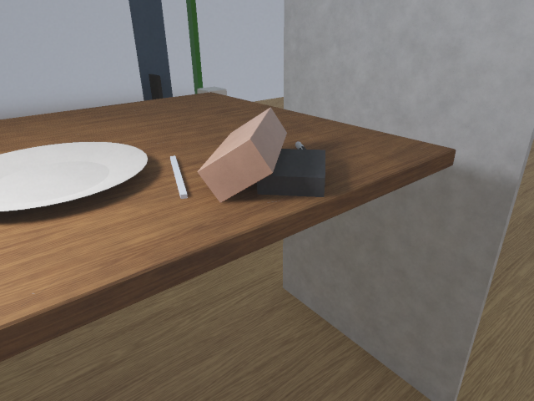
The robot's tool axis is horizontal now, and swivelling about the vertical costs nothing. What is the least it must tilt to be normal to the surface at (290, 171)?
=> 90 degrees
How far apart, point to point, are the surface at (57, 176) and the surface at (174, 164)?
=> 6.3 inches
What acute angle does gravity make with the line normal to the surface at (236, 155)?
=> 90 degrees
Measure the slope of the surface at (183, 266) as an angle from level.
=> 90 degrees
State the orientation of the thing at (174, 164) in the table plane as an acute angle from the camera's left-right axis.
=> 72 degrees
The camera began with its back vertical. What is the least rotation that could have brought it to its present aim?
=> 25 degrees
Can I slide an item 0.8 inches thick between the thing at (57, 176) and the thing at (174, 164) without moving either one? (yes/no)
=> yes
